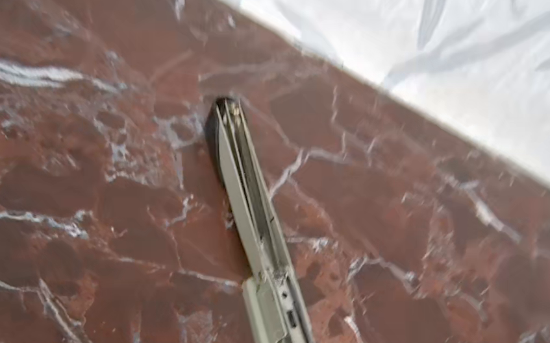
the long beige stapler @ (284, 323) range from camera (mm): 269
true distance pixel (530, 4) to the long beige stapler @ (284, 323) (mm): 416
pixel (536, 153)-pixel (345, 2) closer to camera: pixel (345, 2)
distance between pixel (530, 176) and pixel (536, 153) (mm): 43
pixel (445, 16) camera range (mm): 507
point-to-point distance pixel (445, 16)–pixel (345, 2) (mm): 107
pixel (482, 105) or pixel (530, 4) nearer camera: pixel (530, 4)
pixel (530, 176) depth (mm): 585
